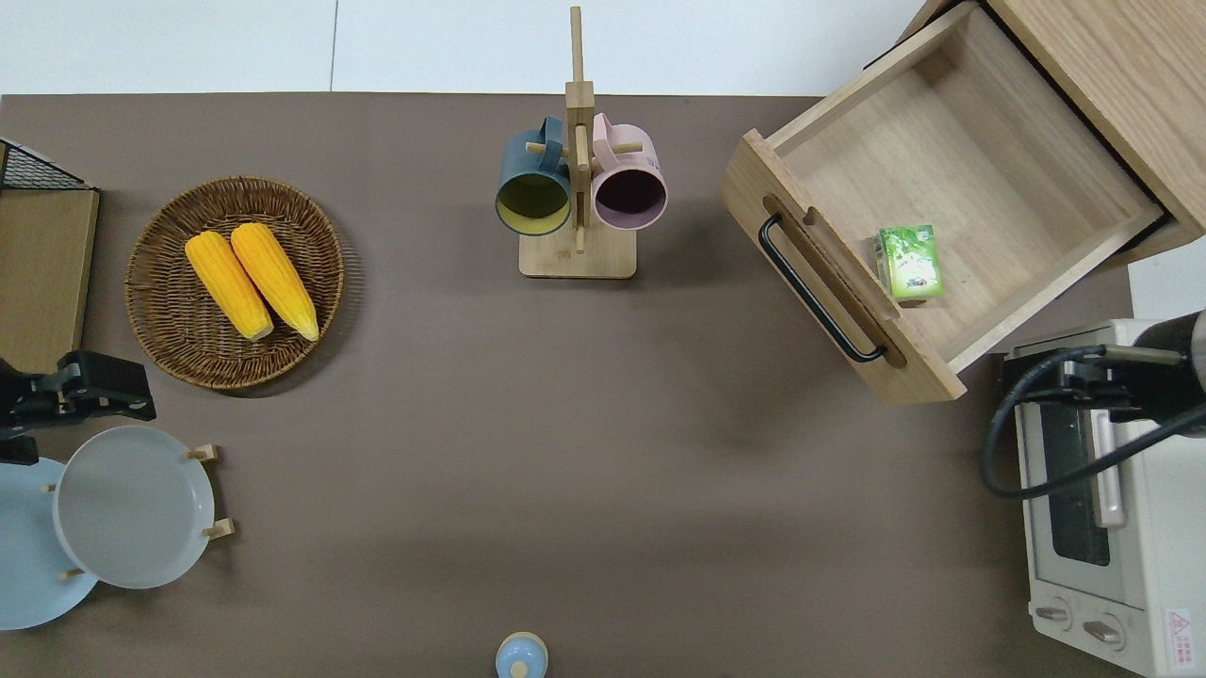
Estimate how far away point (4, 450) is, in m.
0.484
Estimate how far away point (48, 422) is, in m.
0.443
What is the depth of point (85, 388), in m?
0.428
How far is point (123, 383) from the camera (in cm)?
45.9
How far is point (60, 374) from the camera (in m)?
0.428
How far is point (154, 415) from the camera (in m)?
0.520
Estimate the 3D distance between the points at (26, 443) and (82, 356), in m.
0.144
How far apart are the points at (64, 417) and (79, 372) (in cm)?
4.5
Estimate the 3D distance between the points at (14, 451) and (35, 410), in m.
0.099
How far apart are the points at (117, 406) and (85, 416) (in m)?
0.020
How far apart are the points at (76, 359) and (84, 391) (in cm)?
2.2
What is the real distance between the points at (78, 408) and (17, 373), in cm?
4.9
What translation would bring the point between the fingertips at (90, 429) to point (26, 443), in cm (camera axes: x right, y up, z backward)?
-4.1, -0.9, 1.1
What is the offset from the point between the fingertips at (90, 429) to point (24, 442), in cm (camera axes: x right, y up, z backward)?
-4.2, -0.8, 1.3
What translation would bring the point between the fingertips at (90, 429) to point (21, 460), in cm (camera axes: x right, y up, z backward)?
-3.5, -2.0, 2.2
